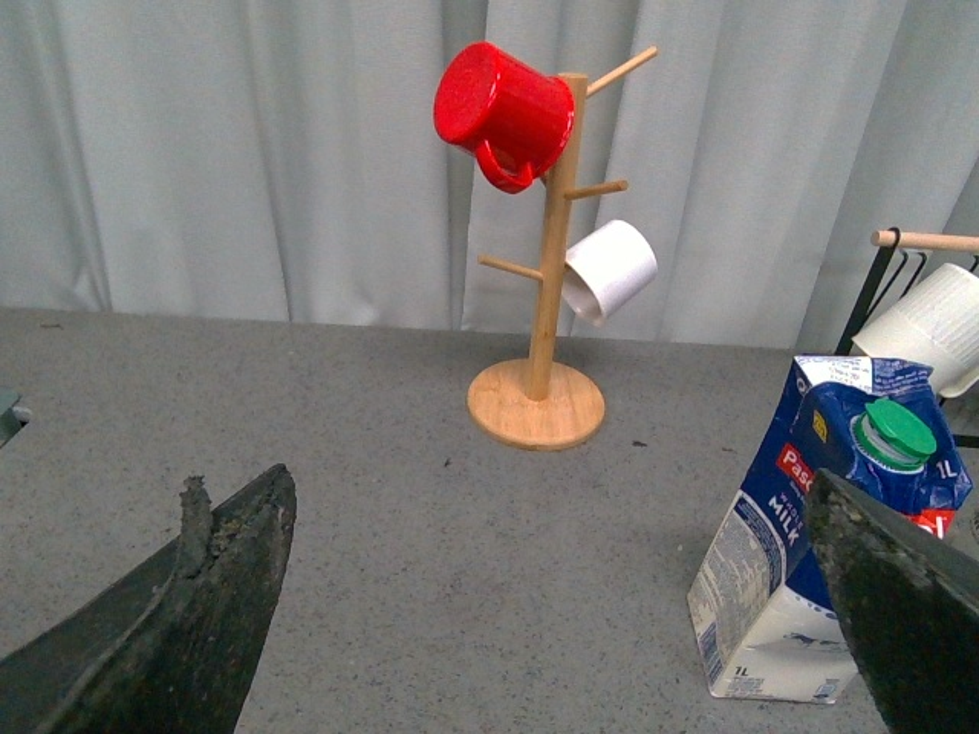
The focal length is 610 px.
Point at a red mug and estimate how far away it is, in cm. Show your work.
Location: (508, 113)
Edge pixels: (437, 87), (562, 149)
Size in the image = √((562 − 437)² + (149 − 87)²) = 140 px
Physical size ≈ 9.3 cm
Depth = focal length × physical size / size in the image = 610 × 9.3 / 140 = 40.5 cm
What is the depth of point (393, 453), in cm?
51.7
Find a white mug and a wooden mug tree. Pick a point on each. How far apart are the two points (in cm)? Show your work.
White mug: pixel (614, 263), depth ≈ 49.6 cm
Wooden mug tree: pixel (536, 404), depth ≈ 56.4 cm
Difference across the image ≈ 13.1 cm
Depth difference = 56.4 − 49.6 = 6.8 cm
Total distance = √(difference across the image² + depth difference²) = √(13.1² + 6.8²) = 14.8 cm
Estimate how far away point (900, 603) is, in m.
0.078
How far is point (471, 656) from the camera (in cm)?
37.0
